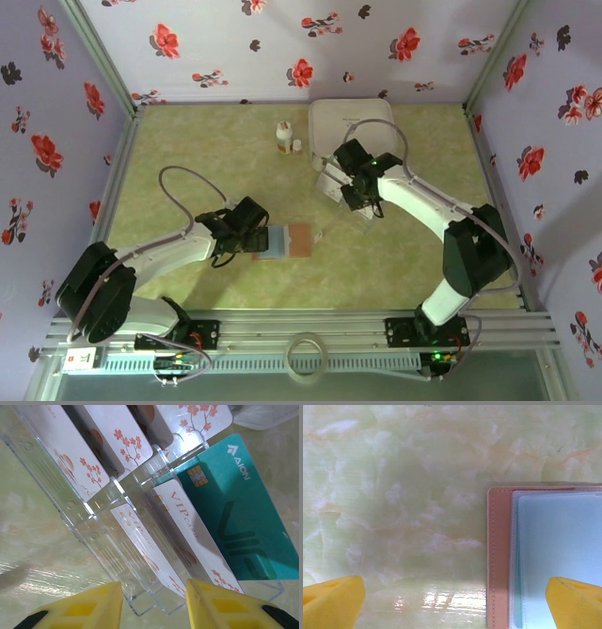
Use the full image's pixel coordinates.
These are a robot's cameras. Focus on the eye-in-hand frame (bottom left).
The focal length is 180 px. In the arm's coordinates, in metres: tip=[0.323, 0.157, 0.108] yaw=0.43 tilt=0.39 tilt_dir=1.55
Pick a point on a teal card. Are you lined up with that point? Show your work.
Teal card: at (233, 531)
Where the gripper would land: (137, 545)
Offset right in the picture ≈ 0.048 m
Offset up in the picture ≈ 0.026 m
Picture right, in the arm's axes = (cos(yaw), sin(yaw)) = (cos(0.43), sin(0.43)) = (0.909, 0.417)
Picture up, in the arm's axes = (-sin(yaw), cos(yaw)) = (-0.417, 0.909)
Move = offset right × picture right + offset up × picture up = 0.048 × (0.909, 0.417) + 0.026 × (-0.417, 0.909) = (0.033, 0.044) m
Goal = tip + move = (0.323, 0.157) + (0.033, 0.044) = (0.356, 0.201) m
Distance to move = √(0.033² + 0.044²) = 0.055 m
Lined up (within 0.02 m)? 0.055 ≥ 0.02, so no
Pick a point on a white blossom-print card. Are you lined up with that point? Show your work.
White blossom-print card: at (187, 533)
Where the gripper would land: (137, 545)
Offset right in the picture ≈ 0.024 m
Offset up in the picture ≈ 0.024 m
Picture right, in the arm's axes = (cos(yaw), sin(yaw)) = (cos(0.43), sin(0.43)) = (0.909, 0.417)
Picture up, in the arm's axes = (-sin(yaw), cos(yaw)) = (-0.417, 0.909)
Move = offset right × picture right + offset up × picture up = 0.024 × (0.909, 0.417) + 0.024 × (-0.417, 0.909) = (0.012, 0.032) m
Goal = tip + move = (0.323, 0.157) + (0.012, 0.032) = (0.335, 0.189) m
Distance to move = √(0.012² + 0.032²) = 0.034 m
Lined up (within 0.02 m)? 0.034 ≥ 0.02, so no
